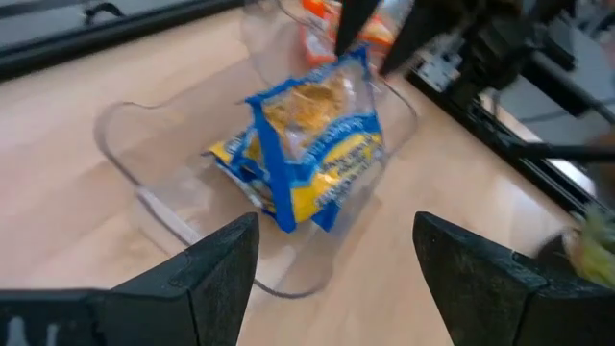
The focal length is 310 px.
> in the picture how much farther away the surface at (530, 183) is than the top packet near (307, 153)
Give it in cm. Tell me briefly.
About 29.8 cm further away.
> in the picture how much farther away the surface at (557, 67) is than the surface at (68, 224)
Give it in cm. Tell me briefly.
About 52.9 cm further away.
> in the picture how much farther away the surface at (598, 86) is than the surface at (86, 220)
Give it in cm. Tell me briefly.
About 55.6 cm further away.
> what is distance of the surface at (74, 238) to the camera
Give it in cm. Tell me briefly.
Around 23.4 cm.
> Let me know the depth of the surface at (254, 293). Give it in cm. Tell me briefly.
Around 26.6 cm.
